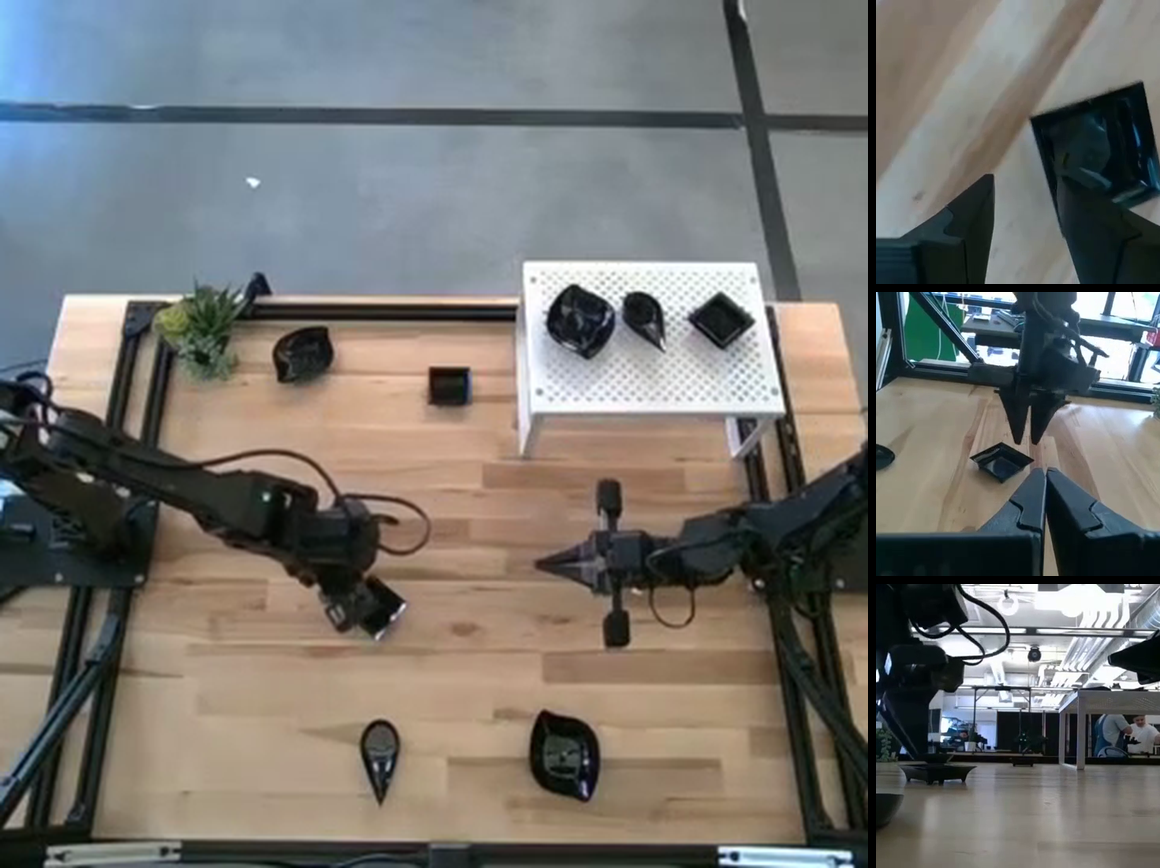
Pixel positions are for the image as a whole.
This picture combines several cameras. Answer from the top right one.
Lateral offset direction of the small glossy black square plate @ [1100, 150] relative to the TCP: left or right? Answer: Right.
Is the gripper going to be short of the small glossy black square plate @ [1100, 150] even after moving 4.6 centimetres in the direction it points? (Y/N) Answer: N.
